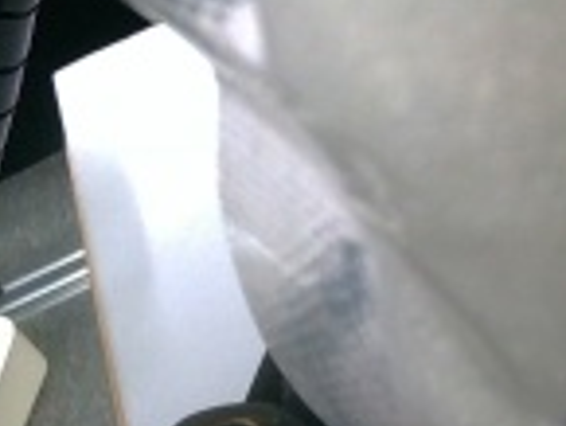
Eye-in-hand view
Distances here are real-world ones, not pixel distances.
How far does the point at (154, 91) sit from the point at (126, 267)? A rough figure will do. Spell it out.

nine centimetres

Give the depth of the point at (122, 52) relative to the camera. A rough figure will do. Spell it out.

thirty-eight centimetres

Next: the point at (126, 267) or the point at (154, 91), which is closer to the camera?

the point at (126, 267)

